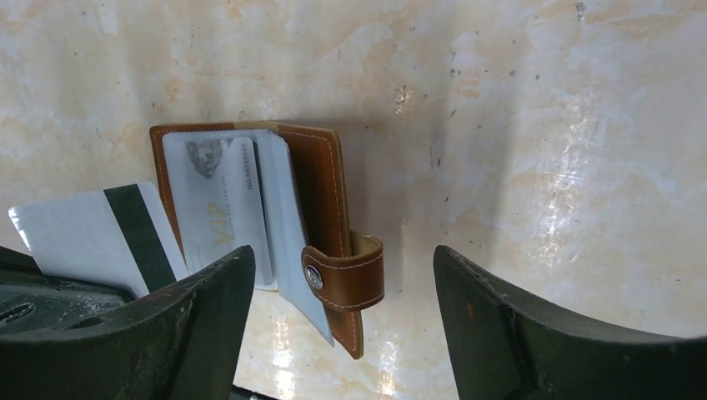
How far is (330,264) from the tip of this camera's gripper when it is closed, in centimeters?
2.6

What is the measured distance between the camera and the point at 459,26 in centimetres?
15.6

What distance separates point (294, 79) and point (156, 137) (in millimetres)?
97

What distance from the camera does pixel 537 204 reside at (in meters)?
0.166

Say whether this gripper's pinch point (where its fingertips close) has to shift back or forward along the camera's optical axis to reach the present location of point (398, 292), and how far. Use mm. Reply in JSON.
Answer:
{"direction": "forward", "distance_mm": 52}

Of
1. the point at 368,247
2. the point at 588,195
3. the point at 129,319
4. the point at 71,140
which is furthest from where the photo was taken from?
the point at 71,140

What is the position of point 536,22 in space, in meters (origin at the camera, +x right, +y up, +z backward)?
(0.075, 0.074, -0.146)

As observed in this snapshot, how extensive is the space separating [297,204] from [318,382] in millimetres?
154

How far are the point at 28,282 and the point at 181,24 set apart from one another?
0.476 feet

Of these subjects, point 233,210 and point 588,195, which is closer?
point 588,195

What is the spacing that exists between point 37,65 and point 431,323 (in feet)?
0.991

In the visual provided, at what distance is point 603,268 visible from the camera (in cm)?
16.5

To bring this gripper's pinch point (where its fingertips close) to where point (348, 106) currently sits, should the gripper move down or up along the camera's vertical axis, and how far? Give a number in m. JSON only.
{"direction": "up", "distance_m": 0.069}

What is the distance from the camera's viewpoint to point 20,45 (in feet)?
0.778

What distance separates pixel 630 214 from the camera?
6.11 inches

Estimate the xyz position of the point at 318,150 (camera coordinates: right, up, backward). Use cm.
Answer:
(-1.3, 1.9, -13.2)

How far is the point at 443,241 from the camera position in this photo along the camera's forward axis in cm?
18.5

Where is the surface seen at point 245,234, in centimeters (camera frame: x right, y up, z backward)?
(-6.2, -1.8, -20.7)

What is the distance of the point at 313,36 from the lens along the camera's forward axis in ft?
0.578

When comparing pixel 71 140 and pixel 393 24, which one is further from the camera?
pixel 71 140

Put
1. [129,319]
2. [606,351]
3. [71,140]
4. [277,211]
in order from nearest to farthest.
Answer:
[606,351] → [129,319] → [277,211] → [71,140]

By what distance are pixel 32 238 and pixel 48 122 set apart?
0.153 meters

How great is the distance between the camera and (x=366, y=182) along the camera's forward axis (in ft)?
0.620

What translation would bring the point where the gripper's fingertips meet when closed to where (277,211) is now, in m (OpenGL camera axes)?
(-0.035, 0.016, -0.037)

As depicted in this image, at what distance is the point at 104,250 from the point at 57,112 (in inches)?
6.26

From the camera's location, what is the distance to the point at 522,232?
17.1cm

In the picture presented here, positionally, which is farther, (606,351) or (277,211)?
(277,211)
